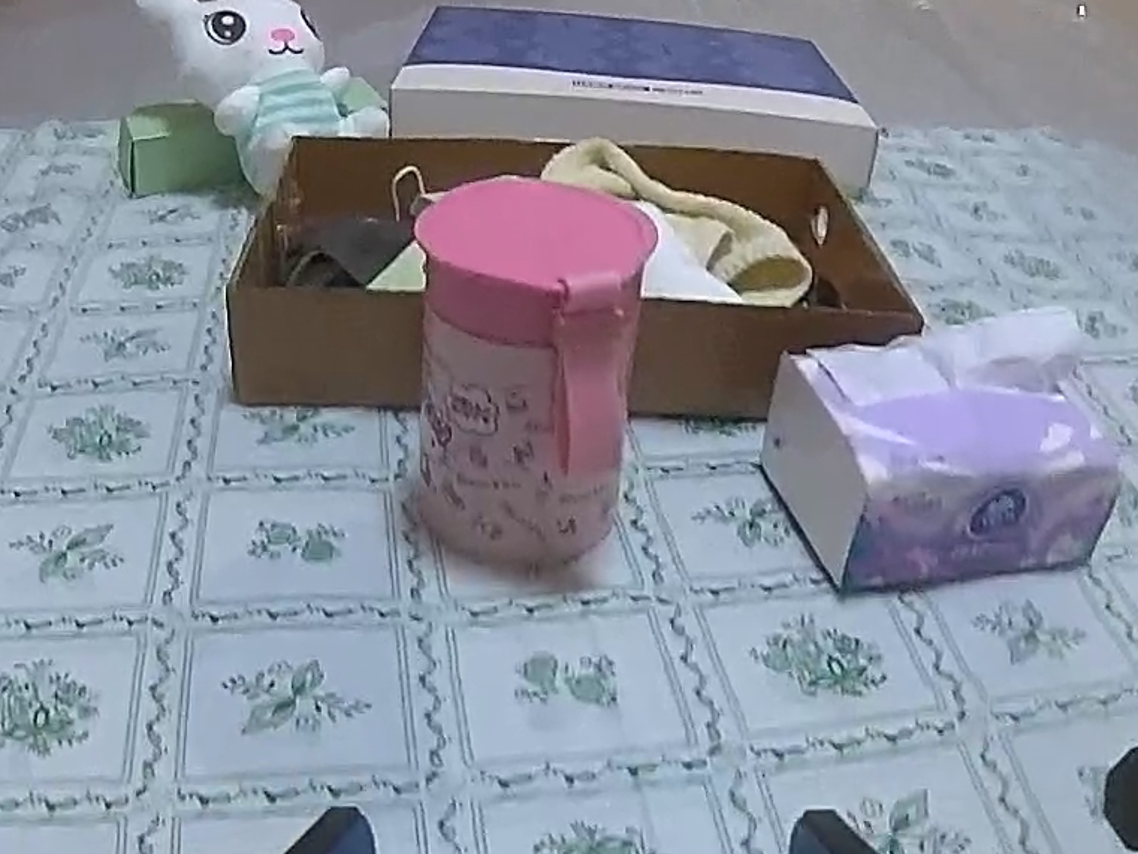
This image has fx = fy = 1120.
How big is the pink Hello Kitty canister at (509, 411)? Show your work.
True span ≈ 15.6 cm
Endpoints: (489, 559), (542, 181)
Span in the image = √((542 - 489)² + (559 - 181)²) = 382 px
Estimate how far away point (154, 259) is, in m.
0.64
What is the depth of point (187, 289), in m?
0.61
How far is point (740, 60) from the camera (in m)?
0.85
